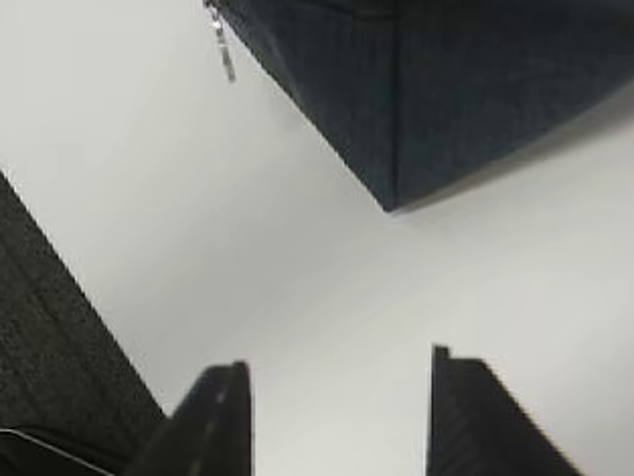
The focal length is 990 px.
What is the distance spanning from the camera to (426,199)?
352 mm

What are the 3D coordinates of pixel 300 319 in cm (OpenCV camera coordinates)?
(-0.6, 2.8, 34.6)

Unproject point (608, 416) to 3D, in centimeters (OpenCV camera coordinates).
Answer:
(9.4, 5.8, 32.0)

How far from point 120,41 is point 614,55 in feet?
0.603

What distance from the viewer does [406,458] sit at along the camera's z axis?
1.062ft

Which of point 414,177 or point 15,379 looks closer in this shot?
point 414,177

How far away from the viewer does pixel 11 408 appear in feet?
3.584

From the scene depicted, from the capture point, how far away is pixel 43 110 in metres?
0.366

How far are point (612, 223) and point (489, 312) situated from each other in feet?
0.178

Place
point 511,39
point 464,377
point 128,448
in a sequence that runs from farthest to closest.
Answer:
point 128,448 → point 511,39 → point 464,377

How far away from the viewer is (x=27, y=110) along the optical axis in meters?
0.367

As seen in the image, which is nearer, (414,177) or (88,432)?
(414,177)

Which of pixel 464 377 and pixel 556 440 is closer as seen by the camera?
pixel 464 377

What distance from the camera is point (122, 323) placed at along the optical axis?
34.2 cm

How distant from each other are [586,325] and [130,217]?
6.35 inches

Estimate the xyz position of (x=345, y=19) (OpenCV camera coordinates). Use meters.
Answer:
(0.008, -0.060, 0.270)

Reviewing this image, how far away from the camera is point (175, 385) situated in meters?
0.337

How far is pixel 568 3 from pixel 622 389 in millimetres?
134

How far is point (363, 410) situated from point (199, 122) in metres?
0.118

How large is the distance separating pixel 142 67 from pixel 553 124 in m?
0.153

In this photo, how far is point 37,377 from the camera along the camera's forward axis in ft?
3.606

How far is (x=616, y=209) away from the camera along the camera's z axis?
0.346m

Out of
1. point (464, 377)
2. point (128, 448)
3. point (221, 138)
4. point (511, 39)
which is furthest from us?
point (128, 448)
